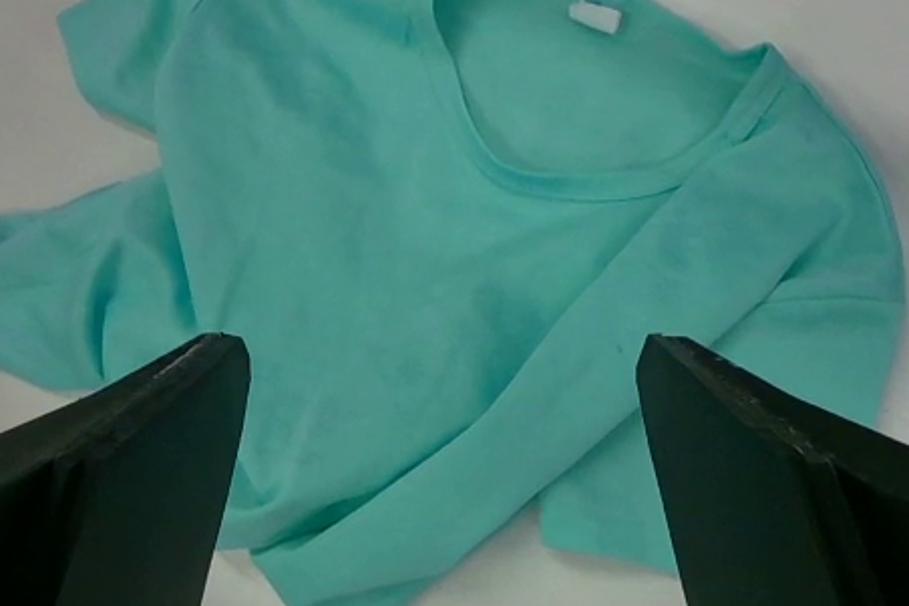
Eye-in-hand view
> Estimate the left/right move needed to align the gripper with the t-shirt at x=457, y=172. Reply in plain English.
For the t-shirt at x=457, y=172: 0.8 centimetres to the right.
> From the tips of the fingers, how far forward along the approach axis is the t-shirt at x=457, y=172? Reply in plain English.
The t-shirt at x=457, y=172 is 21.6 centimetres ahead.
